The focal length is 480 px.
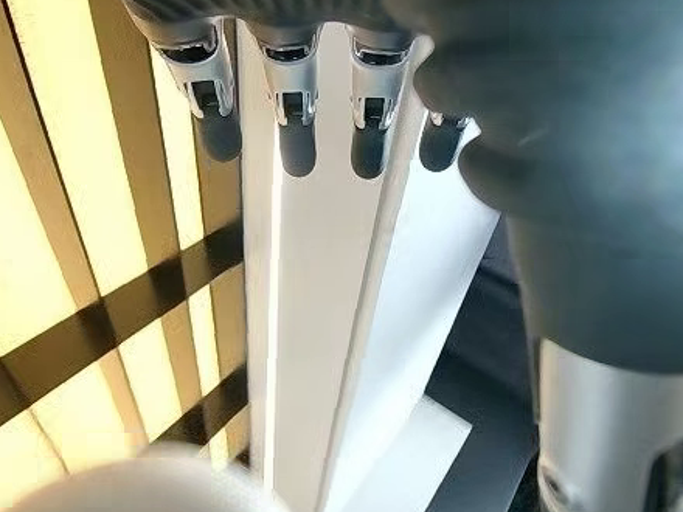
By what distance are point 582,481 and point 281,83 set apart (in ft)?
0.441

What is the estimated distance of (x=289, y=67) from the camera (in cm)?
14.7

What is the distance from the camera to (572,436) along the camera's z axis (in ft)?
0.270

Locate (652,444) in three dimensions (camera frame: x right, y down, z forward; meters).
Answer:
(0.046, 0.028, 0.075)

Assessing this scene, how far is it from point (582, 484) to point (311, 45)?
0.398 ft

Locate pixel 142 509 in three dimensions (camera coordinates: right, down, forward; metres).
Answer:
(-0.087, 0.110, 0.207)

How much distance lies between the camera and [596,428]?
0.259 feet

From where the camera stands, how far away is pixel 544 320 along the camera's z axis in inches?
2.73

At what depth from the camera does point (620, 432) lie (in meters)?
0.077

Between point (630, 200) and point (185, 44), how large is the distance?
97 mm

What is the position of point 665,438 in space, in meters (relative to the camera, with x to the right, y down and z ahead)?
(0.047, 0.027, 0.073)

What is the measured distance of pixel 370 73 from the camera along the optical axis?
0.525ft

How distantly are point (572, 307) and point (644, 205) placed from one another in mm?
19

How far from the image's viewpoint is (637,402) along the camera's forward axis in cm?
7.2

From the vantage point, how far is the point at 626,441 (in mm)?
77

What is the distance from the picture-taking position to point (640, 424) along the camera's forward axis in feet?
0.243
